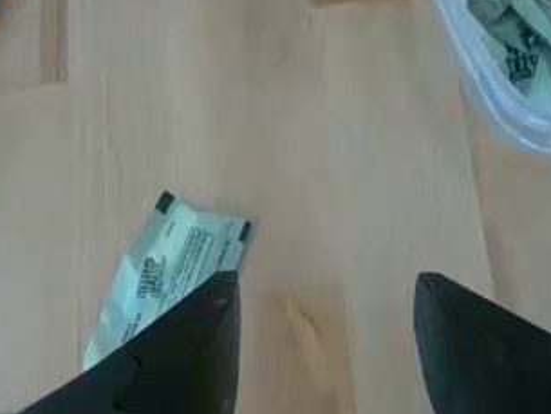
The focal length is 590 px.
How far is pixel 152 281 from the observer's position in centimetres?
18.1

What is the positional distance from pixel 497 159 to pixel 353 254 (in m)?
0.052

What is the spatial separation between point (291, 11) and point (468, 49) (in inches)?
2.92

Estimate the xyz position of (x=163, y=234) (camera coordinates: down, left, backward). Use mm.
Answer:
(8, 35, -184)

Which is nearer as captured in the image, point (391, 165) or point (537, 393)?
point (537, 393)

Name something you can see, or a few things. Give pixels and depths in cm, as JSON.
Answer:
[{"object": "flat sachet", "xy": [167, 272], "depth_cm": 18.0}]

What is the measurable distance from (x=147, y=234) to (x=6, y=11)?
103 mm

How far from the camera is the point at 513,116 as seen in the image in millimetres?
140

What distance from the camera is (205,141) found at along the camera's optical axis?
192mm

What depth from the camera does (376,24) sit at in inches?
7.53

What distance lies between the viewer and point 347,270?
0.583ft

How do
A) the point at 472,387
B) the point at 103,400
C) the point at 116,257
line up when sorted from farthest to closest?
1. the point at 116,257
2. the point at 472,387
3. the point at 103,400

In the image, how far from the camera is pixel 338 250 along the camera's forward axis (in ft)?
0.588

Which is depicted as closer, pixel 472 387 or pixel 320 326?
pixel 472 387

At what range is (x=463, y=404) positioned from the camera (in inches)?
3.35

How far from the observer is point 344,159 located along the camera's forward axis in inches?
7.25

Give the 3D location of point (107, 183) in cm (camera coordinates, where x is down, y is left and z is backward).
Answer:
(-0.8, 5.6, -19.5)

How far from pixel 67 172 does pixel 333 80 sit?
9.4 cm
